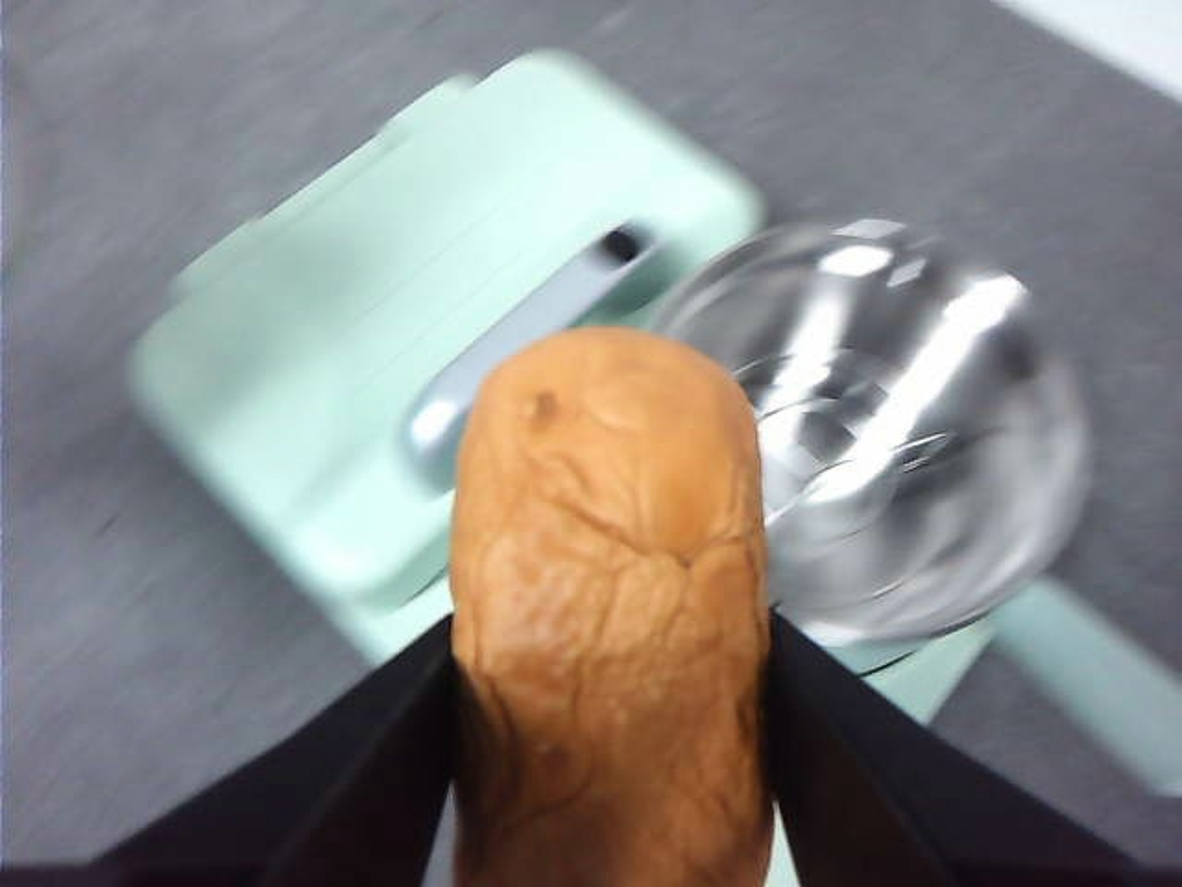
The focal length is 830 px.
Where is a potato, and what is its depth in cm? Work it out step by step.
Position in the image: (610, 612)
Endpoints: (454, 609), (766, 606)
Apparent size = sqrt((766 - 454)**2 + (609 - 606)**2) = 312 px
Real size ~ 4.2 cm
Distance from the camera = focal length * real size / apparent size = 830 * 4.2 / 312 = 11.2 cm
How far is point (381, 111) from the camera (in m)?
0.531
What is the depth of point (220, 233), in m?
0.490
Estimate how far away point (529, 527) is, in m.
0.110
